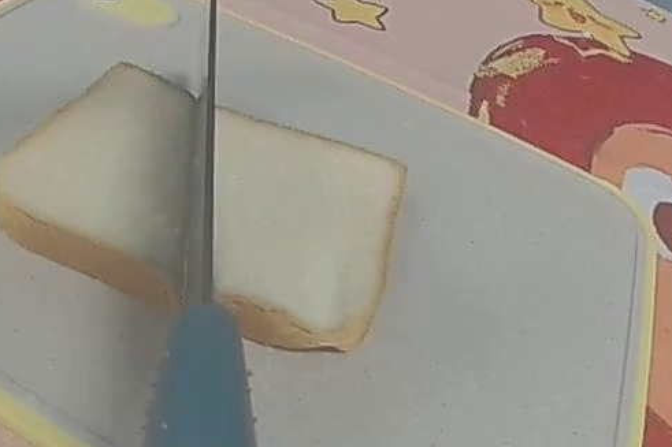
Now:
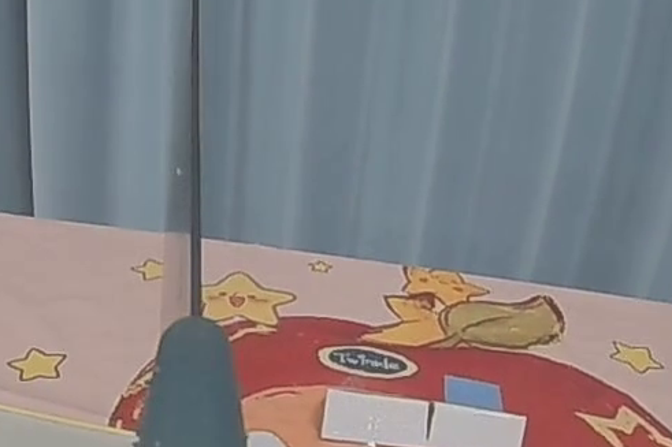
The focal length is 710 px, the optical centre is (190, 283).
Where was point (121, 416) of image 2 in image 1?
[479, 99]
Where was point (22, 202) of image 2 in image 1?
out of view
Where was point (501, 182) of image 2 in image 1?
out of view
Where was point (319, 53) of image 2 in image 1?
out of view
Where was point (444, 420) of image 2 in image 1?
out of view
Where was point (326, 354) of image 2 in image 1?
out of view
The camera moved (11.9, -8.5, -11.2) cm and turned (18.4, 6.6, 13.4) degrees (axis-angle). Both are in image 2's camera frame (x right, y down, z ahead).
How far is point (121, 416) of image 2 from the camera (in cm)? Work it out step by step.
Match in image 1: (479, 99)
Lens distortion: too large to triangulate
Depth ≈ 42.0 cm
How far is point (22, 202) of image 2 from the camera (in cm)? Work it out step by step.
Match in image 1: out of view, so can't triangulate
Depth ≈ 122.2 cm
